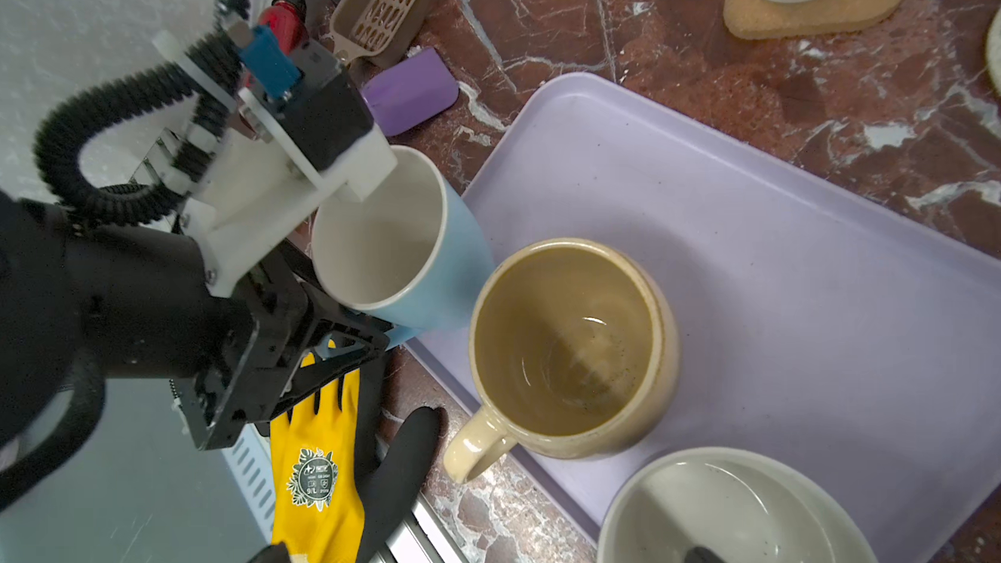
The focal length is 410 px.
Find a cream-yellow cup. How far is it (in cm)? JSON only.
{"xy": [576, 347], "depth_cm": 25.1}
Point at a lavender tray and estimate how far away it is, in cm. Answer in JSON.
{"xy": [874, 352], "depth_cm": 20.3}
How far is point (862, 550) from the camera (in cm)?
12.8
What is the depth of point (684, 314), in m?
0.24
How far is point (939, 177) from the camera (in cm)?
20.8
